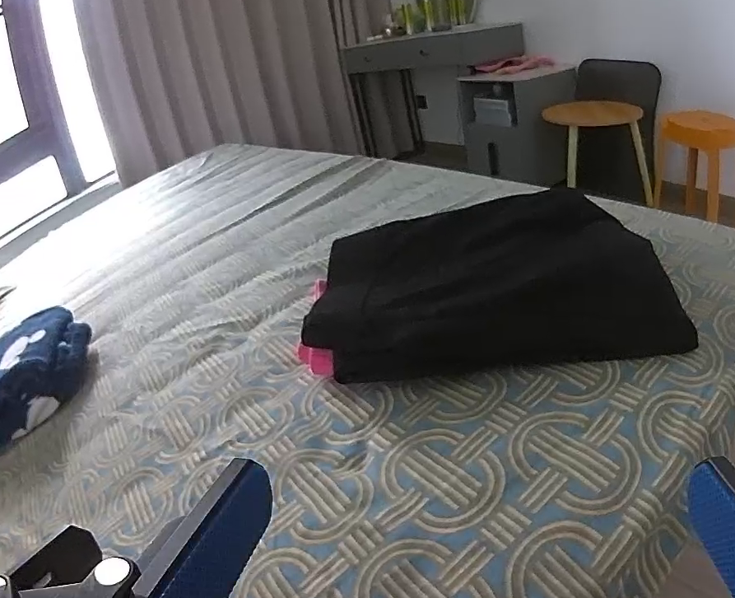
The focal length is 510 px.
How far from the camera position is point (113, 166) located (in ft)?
7.32

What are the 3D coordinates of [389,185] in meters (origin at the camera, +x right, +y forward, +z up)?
(0.033, 0.825, 0.186)

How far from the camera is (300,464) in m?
0.33

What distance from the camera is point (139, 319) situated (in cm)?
66.1

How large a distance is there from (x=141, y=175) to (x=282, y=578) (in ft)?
8.02

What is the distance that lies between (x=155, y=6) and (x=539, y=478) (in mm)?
2667

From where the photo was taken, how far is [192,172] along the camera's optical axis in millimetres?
1428

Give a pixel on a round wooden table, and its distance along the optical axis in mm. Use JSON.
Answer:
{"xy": [593, 115], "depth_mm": 1753}

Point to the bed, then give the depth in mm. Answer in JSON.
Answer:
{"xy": [428, 520], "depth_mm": 260}

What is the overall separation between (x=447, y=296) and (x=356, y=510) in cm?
16.1

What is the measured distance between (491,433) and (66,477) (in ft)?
1.29

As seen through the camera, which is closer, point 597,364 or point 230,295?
point 597,364

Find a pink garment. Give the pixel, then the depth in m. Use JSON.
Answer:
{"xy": [312, 357], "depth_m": 0.408}

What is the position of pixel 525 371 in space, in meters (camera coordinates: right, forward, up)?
(0.109, 0.339, -0.051)

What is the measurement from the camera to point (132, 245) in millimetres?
989

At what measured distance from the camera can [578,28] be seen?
1986mm

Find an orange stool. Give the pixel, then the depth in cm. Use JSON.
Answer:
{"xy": [707, 142], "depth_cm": 127.5}

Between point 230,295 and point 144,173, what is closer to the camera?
point 230,295

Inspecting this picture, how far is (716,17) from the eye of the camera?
1.39 meters

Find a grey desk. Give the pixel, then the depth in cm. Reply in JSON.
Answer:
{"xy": [452, 56], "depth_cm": 231.7}

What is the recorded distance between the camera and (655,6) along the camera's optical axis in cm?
159.5

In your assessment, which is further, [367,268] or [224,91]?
[224,91]
